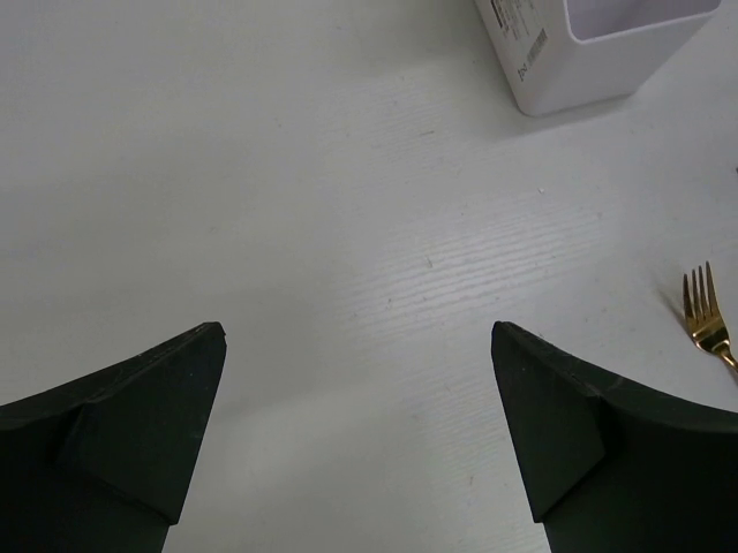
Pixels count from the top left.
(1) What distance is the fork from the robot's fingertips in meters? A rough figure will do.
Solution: 0.24 m
